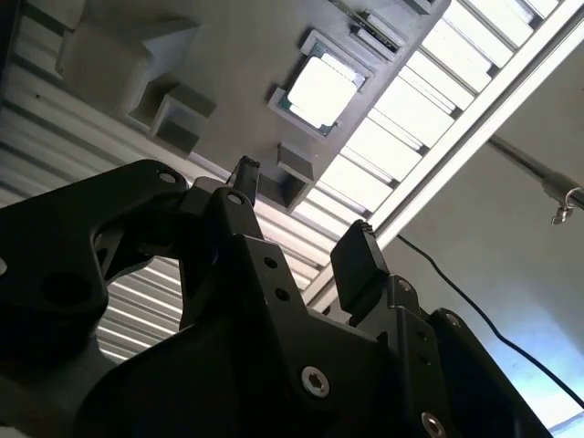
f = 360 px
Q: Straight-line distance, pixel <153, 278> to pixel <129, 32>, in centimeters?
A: Close to 29.0 centimeters.
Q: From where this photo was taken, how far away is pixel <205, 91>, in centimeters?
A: The camera is 28.4 centimeters from pixel <205, 91>.
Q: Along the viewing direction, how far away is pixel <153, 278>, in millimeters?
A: Pixel <153, 278> sits about 394 millimeters away.
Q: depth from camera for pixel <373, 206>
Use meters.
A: Roughly 0.349 meters from the viewpoint.
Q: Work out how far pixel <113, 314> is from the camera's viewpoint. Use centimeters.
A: About 42.4 centimeters.
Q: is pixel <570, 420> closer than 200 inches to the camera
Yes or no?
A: yes
